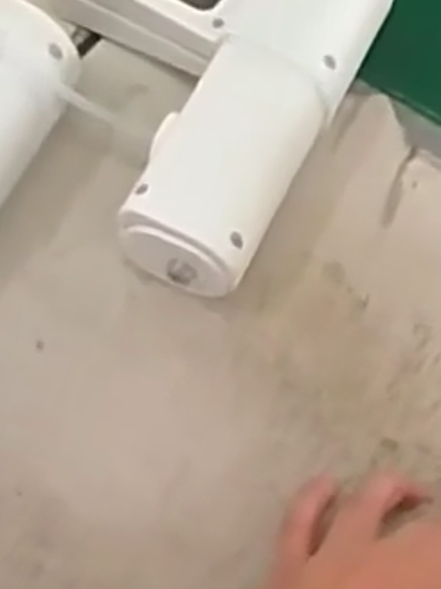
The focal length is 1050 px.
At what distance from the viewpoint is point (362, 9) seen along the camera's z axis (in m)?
0.55

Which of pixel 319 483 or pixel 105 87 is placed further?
pixel 105 87

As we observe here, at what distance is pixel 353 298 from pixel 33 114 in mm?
181

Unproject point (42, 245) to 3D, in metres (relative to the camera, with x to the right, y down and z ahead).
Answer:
(-0.091, -0.025, 0.533)

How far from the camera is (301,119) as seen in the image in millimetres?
517

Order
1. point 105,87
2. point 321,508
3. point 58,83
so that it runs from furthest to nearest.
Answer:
point 105,87 > point 58,83 > point 321,508

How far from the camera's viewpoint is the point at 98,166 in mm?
556

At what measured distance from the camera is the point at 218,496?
0.48 metres

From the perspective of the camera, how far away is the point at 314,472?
491 mm

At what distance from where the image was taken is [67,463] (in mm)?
480

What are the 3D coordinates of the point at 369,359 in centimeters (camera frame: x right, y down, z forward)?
(7.3, 3.2, 51.6)

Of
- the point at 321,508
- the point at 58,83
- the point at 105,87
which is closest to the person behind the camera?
the point at 321,508

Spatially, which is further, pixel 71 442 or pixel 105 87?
pixel 105 87

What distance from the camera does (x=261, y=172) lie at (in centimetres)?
50.4

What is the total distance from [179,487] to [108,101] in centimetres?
21.6

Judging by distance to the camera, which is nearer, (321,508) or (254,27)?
(321,508)

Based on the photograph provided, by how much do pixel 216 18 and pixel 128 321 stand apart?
6.31 inches

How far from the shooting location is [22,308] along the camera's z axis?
20.26 inches

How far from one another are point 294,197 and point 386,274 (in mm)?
61

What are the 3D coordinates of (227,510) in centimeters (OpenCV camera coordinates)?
(0.3, 10.0, 48.1)

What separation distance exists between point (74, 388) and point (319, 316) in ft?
0.41

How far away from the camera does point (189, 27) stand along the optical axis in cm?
53.1
